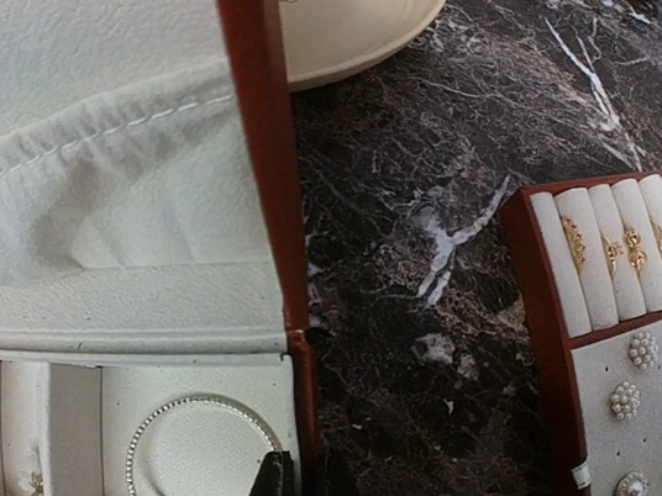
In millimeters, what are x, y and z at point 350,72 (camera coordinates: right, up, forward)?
(9, 72, 164)

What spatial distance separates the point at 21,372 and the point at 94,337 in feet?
0.293

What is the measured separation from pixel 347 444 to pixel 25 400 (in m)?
0.136

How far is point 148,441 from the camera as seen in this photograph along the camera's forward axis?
0.445 ft

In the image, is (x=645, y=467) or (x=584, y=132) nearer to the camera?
(x=645, y=467)

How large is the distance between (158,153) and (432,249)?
0.120 m

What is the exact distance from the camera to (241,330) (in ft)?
0.316

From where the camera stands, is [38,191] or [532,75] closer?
[38,191]

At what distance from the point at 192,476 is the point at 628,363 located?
0.167m

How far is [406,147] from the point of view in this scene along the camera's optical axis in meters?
0.180

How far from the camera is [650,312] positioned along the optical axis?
0.136 m

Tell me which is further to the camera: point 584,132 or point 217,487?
point 584,132

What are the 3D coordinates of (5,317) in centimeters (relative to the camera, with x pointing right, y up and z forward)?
(-9.5, -2.0, 9.7)

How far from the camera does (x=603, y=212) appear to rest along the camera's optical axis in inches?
5.84

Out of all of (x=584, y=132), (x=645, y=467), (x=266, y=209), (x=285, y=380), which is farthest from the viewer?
(x=584, y=132)

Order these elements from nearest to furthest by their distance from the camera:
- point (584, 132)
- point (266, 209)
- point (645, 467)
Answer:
point (266, 209), point (645, 467), point (584, 132)

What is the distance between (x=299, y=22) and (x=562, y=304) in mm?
174

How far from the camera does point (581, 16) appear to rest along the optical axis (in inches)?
8.41

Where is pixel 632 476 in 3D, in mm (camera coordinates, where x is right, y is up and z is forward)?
(114, -84, 114)

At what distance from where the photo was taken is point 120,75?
0.058 metres

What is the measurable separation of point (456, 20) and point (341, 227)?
0.462 feet

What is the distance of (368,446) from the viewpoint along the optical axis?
0.143m

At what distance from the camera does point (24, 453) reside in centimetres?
13.0
